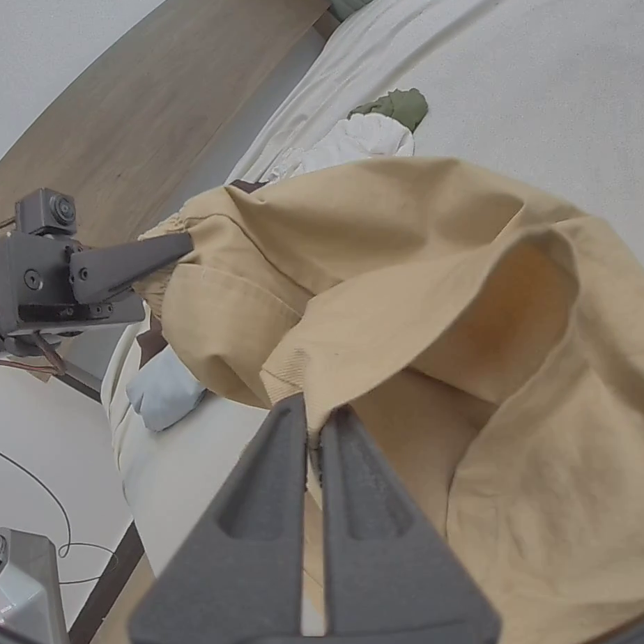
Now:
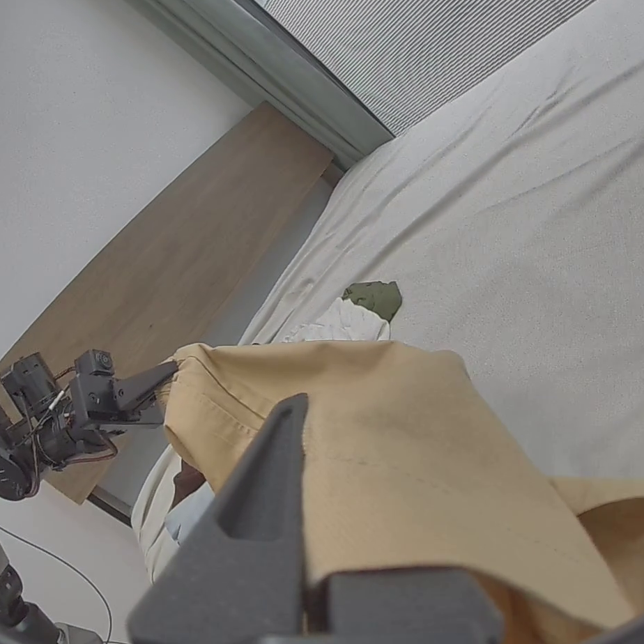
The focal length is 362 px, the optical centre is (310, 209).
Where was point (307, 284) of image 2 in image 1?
[300, 122]
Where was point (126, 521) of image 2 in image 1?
[95, 397]
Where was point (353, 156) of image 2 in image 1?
[352, 4]
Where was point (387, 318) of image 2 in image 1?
[411, 126]
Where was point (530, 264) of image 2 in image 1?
[610, 47]
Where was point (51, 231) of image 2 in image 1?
[6, 76]
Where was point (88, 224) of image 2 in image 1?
[49, 66]
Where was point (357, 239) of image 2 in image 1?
[361, 69]
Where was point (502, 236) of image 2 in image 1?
[562, 28]
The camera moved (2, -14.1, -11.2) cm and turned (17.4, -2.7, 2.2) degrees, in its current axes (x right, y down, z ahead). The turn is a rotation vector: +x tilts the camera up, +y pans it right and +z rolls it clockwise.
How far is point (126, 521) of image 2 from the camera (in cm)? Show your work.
In image 1: (95, 397)
Lens distortion: too large to triangulate
Depth by eye ≈ 69.6 cm
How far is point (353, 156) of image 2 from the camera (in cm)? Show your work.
In image 1: (352, 4)
Lens distortion: too large to triangulate
Depth by eye ≈ 149.3 cm
